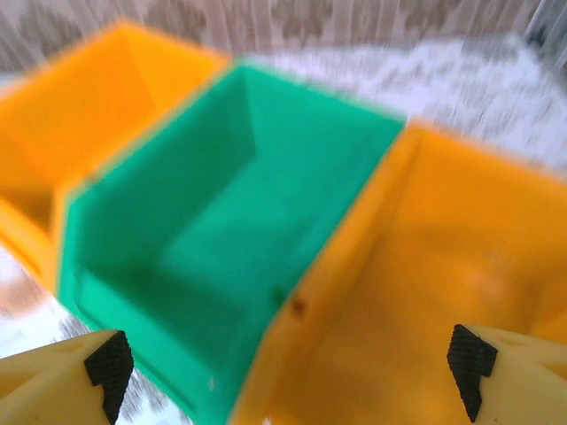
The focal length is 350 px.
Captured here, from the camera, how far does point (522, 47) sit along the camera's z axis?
1.173 feet

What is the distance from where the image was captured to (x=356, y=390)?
185 mm

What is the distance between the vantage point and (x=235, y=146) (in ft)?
0.827

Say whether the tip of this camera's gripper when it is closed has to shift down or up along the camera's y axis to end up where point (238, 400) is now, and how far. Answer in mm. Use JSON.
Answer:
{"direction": "down", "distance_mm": 38}

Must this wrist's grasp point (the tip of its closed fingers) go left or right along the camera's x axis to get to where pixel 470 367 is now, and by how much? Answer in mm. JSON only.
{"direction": "right", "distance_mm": 45}

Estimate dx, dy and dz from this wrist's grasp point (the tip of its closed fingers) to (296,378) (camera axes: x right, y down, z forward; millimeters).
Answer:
(4, 49, 83)

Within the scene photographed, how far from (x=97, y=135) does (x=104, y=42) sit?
7.5cm

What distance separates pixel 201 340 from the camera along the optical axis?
203mm

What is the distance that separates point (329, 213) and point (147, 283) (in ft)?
0.443

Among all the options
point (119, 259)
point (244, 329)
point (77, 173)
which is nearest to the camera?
point (244, 329)

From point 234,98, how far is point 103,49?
12.3cm

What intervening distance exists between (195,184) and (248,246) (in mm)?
55

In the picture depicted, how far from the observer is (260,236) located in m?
0.241

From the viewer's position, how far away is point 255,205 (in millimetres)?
257

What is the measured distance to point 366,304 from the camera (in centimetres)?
21.1

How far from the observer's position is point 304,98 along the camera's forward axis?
21.3 centimetres

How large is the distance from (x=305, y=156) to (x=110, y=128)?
17.7cm

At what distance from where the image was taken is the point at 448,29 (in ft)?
1.309

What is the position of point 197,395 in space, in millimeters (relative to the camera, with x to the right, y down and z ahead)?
(-40, 83, 155)

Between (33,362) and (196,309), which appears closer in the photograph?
(33,362)

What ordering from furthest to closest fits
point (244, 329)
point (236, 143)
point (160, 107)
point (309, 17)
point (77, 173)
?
point (309, 17), point (160, 107), point (77, 173), point (236, 143), point (244, 329)

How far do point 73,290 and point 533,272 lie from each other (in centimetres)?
26.0

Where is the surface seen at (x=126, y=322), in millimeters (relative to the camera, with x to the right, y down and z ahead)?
(-81, 56, 174)

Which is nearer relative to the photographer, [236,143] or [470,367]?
[470,367]

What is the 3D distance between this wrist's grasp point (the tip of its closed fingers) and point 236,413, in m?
0.065

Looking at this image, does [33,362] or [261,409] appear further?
[261,409]

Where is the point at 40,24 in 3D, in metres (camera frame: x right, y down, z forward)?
(-0.268, -0.205, 0.374)
